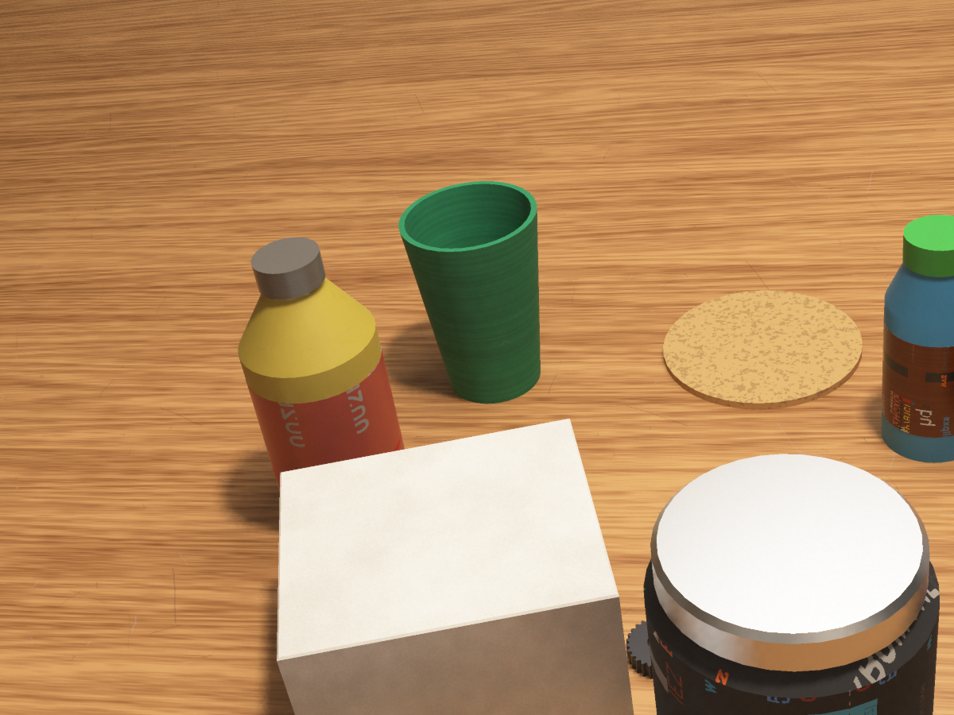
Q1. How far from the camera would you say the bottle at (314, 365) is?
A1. About 585 mm

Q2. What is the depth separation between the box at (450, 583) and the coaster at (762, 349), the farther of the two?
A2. About 204 mm

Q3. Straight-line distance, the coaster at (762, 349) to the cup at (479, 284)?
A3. About 158 mm

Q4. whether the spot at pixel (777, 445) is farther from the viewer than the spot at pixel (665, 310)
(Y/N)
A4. N

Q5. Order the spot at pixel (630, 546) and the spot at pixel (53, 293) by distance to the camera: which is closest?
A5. The spot at pixel (630, 546)

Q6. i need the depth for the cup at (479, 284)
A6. About 660 mm

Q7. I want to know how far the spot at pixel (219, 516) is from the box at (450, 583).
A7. About 202 mm

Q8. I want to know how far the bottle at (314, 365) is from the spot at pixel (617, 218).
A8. About 321 mm

